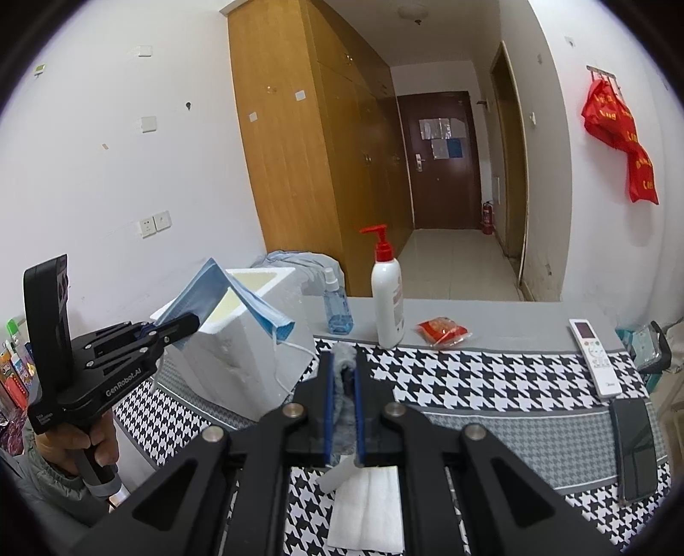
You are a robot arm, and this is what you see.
Question: Could you estimate how far the houndstooth table at <491, 384> is from the camera in m? No need to be exact. Answer in JSON.
Answer: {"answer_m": 0.31}

Question: Looking at this photo, is the mask at <258, 307> farther from the camera than the red packet at <442, 331>? Answer in JSON.
Answer: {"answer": false}

Question: Find the depth of the blue spray bottle at <337, 312>. In m, please. No need to be exact. Answer in JSON.
Answer: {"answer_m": 0.48}

Question: At what distance from the camera does the foam box at <239, 355> appear in m? No need to be exact. Answer in JSON.
Answer: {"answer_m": 0.28}

Question: how much further is the surface at <529, 199> than the white tissue at <367, 508> from the cam
In m, please. No need to be exact. Answer in JSON.
Answer: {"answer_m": 1.28}

Question: Find out if the surface at <501, 389> is farther than 0.12 m from the camera
Answer in JSON.
Answer: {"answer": true}

